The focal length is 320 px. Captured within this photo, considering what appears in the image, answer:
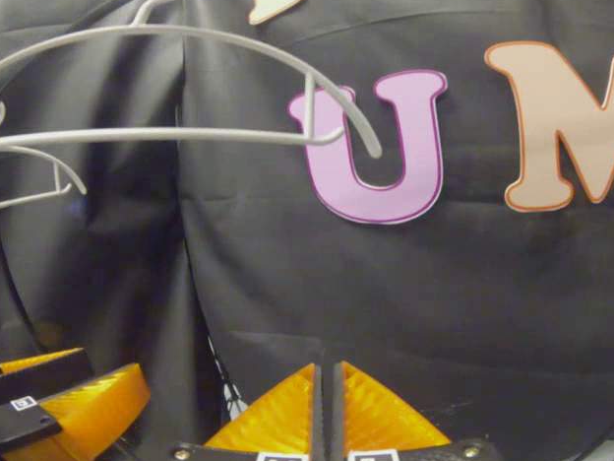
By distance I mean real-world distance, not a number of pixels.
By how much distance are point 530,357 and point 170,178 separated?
2.884 feet

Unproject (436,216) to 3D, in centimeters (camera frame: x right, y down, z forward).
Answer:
(20.9, -2.7, 47.9)

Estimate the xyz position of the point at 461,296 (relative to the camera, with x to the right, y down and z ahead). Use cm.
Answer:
(26.7, 12.8, 48.6)

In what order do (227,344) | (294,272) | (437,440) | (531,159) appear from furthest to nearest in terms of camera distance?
(227,344) → (294,272) → (531,159) → (437,440)

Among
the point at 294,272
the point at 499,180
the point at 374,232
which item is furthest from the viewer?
the point at 294,272

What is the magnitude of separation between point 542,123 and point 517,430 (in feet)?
2.41

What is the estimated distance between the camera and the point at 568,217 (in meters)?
0.36

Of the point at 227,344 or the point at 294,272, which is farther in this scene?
the point at 227,344

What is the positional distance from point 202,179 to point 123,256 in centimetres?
26.0

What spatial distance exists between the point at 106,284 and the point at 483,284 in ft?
2.37

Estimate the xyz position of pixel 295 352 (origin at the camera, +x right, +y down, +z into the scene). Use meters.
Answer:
(-0.029, 0.311, 0.662)

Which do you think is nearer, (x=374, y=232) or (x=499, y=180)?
(x=499, y=180)

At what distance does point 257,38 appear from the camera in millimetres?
575

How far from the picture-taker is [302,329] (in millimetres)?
645

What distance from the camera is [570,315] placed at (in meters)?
0.39

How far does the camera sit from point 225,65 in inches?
24.43

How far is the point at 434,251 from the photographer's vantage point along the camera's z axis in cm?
49.4

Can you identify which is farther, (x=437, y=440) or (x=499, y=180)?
(x=499, y=180)

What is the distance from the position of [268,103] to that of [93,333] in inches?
25.78

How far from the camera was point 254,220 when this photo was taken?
64.1 cm

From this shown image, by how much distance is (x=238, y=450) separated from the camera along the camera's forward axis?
0.07m

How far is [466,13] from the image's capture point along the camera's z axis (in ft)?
1.15

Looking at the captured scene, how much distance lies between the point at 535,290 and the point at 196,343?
2.461 feet
